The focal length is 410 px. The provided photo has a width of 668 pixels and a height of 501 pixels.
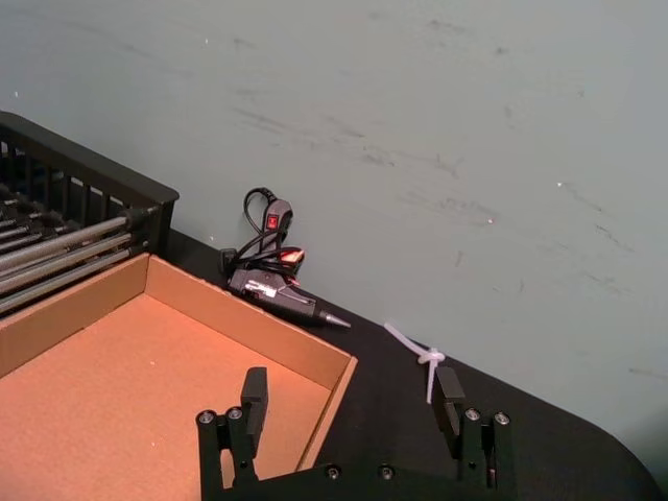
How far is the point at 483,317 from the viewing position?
1.328 feet

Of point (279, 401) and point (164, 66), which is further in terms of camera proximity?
point (164, 66)

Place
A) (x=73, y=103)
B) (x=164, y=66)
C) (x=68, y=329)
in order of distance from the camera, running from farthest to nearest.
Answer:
(x=73, y=103) > (x=164, y=66) > (x=68, y=329)

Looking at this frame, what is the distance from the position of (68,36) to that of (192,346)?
0.37 metres

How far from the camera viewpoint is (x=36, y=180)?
1.294ft

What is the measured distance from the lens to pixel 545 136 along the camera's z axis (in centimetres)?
33.0

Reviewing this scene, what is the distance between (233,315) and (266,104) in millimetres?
204

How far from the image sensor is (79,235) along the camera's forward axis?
11.04 inches

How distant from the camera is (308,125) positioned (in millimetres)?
390

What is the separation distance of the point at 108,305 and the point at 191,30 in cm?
27.0

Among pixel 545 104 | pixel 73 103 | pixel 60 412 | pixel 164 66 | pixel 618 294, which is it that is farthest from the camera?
pixel 73 103

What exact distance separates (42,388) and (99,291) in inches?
3.03

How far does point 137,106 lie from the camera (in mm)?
443

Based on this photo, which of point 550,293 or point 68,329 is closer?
point 68,329

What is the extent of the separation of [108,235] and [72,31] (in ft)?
0.90

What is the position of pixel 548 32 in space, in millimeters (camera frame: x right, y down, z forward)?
(159, -168, 305)

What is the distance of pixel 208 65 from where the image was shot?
401mm

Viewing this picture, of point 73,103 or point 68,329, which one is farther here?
point 73,103

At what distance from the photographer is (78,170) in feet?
1.17

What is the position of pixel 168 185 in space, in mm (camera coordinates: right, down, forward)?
(-191, -81, 465)

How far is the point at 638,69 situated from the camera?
296 mm

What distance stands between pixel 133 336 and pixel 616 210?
399 mm

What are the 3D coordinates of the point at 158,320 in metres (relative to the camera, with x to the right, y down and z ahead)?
(-0.148, 0.053, 0.340)
